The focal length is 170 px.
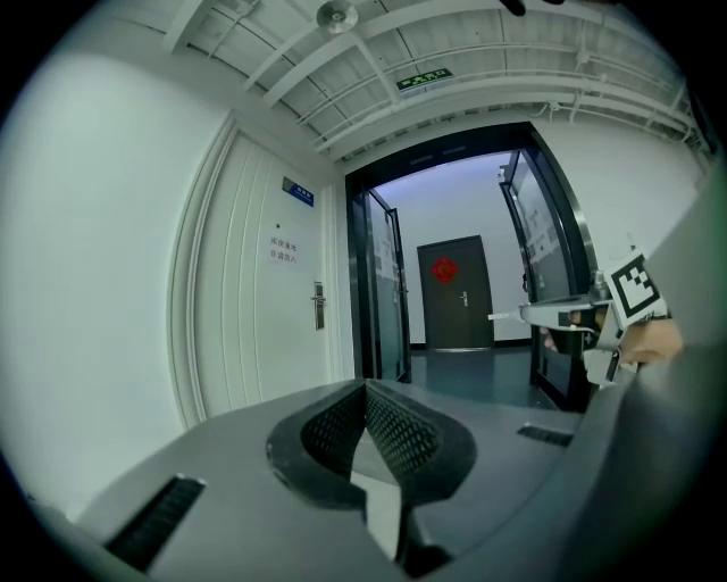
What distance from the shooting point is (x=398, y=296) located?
6.665 feet

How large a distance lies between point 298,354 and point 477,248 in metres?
3.952

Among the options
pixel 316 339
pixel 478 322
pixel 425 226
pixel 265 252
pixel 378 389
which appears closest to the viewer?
pixel 378 389

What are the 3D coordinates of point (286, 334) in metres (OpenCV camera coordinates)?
(-0.438, 0.249, 0.931)

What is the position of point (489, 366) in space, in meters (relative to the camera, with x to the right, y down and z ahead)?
(2.044, 1.207, 2.266)

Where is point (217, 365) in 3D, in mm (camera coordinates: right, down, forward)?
(-628, 320, 578)

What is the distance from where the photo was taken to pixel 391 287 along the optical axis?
188.4 cm

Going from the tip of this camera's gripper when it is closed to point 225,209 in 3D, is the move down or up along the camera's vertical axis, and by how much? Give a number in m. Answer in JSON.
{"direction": "up", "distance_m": 0.467}

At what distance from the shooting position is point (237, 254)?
73.2 cm

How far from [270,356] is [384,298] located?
3.774ft

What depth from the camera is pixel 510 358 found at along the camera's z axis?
234.7cm

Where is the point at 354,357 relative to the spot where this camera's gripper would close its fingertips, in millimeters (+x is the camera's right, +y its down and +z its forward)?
(-71, 513, 1311)

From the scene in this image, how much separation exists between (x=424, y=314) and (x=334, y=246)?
3.029 metres

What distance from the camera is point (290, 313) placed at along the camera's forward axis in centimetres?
97.7

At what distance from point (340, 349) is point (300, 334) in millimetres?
365

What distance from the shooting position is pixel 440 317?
357.0 cm

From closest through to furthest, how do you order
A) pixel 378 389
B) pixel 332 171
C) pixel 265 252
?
pixel 378 389, pixel 265 252, pixel 332 171

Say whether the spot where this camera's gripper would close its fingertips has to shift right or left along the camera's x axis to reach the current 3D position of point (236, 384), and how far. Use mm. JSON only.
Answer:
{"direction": "left", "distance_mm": 589}

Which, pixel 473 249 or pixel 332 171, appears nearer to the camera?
pixel 332 171

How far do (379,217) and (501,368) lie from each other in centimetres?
283.6

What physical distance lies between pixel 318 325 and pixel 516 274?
394.5 cm

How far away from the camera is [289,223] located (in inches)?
40.67

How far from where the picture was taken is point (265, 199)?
88.1 cm

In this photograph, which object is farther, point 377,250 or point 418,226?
point 418,226

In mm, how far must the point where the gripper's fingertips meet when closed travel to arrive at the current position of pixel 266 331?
892

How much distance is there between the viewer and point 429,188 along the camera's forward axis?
385.7 centimetres

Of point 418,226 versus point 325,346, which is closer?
point 325,346
